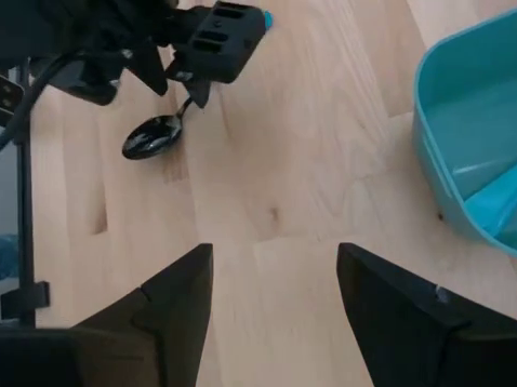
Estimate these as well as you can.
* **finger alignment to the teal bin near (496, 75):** right by 18.1 cm and up by 5.0 cm
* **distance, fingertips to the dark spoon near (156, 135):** 25.3 cm
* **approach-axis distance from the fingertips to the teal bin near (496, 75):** 18.0 cm
